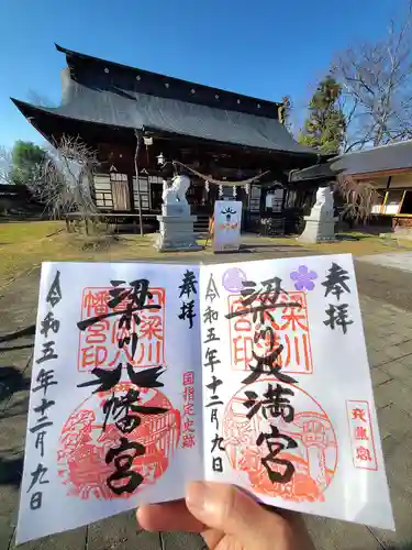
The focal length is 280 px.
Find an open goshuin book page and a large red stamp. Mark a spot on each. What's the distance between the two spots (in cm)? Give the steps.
Open goshuin book page: at (201, 391), depth ≈ 17.8 cm
Large red stamp: at (107, 438), depth ≈ 16.7 cm
Difference in the image plane ≈ 6.0 cm
Depth difference = 17.8 − 16.7 = 1.1 cm
Distance = √(difference in the image plane² + depth difference²) = √(6.0² + 1.1²) = 6.1 cm
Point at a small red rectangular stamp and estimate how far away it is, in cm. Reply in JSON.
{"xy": [113, 332], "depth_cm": 18.4}
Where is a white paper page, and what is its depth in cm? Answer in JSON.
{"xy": [82, 413], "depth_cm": 16.9}
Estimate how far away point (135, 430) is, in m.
0.169
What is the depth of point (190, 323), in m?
0.188
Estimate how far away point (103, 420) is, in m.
0.170
